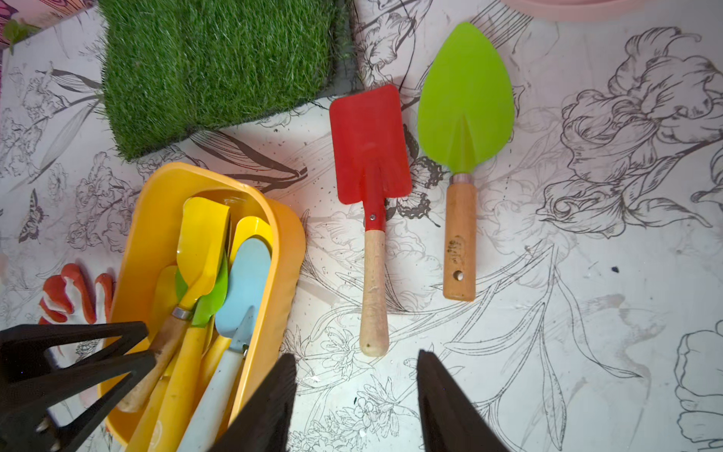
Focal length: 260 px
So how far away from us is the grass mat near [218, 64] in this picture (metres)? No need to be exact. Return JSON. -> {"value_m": 0.27}
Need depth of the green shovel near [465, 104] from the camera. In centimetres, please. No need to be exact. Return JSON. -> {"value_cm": 20}
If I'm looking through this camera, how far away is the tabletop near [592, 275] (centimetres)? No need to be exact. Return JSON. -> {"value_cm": 18}
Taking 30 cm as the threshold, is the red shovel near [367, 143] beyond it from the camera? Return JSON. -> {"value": false}
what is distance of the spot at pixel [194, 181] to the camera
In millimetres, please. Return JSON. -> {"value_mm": 242}
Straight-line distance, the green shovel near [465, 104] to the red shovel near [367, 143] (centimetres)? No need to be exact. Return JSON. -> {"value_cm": 8}
